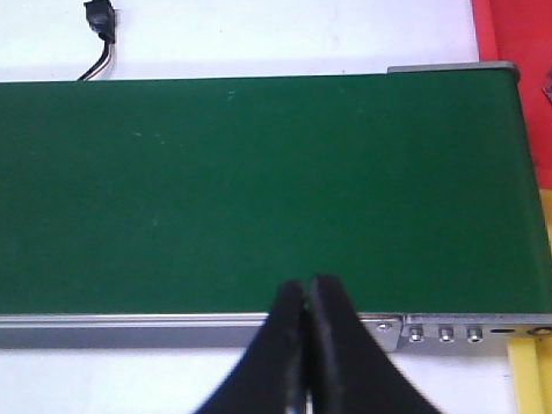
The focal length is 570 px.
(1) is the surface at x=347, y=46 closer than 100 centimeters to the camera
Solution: yes
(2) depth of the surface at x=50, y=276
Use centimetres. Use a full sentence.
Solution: Seen from the camera, the surface at x=50, y=276 lies at a depth of 31.0 centimeters.
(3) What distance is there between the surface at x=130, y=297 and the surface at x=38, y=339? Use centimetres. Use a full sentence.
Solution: Between the surface at x=130, y=297 and the surface at x=38, y=339, the distance is 7.5 centimeters.
